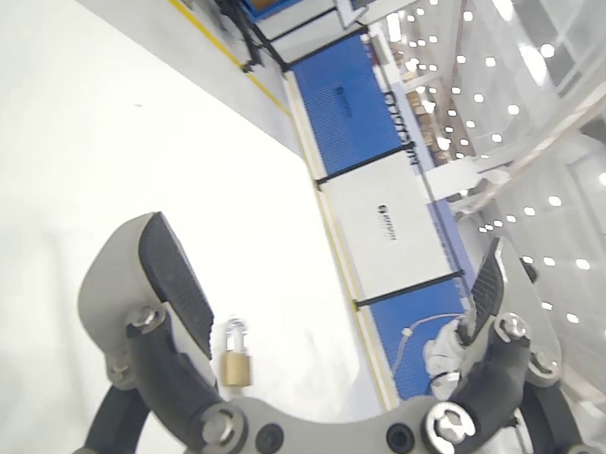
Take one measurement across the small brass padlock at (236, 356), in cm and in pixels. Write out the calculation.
Physical size ≈ 7.8 cm
Edges: (236, 318), (236, 387)
Apparent size = 387 − 318 = 69 px
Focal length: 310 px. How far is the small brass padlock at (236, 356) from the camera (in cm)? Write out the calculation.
Depth = focal length × physical size / apparent size = 310 × 7.8 / 69 = 35.0 cm
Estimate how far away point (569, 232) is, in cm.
874.3
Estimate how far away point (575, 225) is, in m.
8.528
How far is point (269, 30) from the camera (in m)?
3.046
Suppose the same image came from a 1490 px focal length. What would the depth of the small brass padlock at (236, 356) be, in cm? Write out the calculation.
Depth = focal length × physical size / apparent size = 1490 × 7.8 / 69 = 168.4 cm
